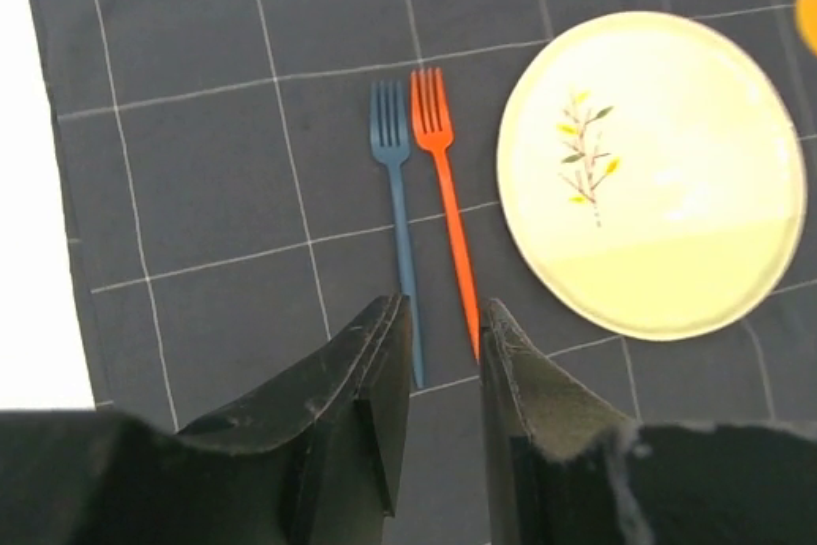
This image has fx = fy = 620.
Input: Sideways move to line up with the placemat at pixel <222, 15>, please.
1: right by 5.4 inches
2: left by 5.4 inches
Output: 2
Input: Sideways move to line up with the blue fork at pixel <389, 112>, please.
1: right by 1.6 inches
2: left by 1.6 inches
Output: 2
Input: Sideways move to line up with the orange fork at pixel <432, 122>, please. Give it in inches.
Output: left by 0.6 inches
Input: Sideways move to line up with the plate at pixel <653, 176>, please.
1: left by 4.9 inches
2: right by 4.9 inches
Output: 2
